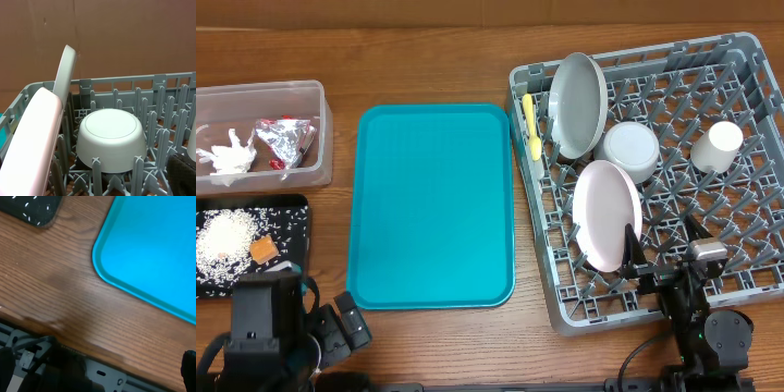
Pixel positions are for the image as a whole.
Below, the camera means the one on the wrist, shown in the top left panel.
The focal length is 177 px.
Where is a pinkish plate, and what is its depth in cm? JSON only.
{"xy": [29, 142], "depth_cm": 10.7}
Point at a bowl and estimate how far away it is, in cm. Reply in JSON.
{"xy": [110, 135], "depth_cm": 25.2}
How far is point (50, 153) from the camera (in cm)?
10.9
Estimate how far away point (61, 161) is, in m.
0.289
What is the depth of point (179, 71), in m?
0.565
